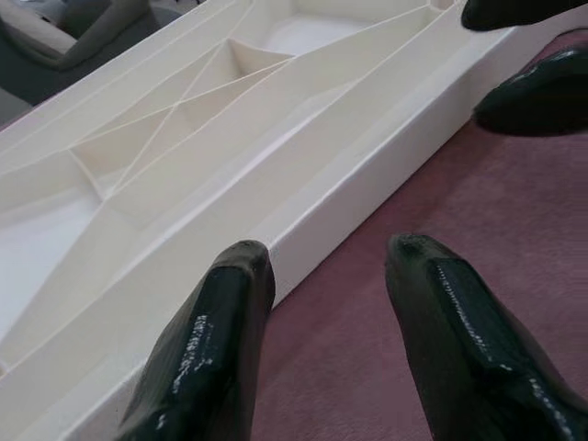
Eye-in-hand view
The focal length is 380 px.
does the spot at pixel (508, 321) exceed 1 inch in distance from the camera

yep

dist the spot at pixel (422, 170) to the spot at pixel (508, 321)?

5.3 inches

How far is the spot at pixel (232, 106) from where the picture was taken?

8.6 inches

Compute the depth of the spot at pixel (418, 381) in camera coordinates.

3.2 inches

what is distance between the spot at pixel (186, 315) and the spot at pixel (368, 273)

4.2 inches

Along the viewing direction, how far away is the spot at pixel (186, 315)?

2.5 inches

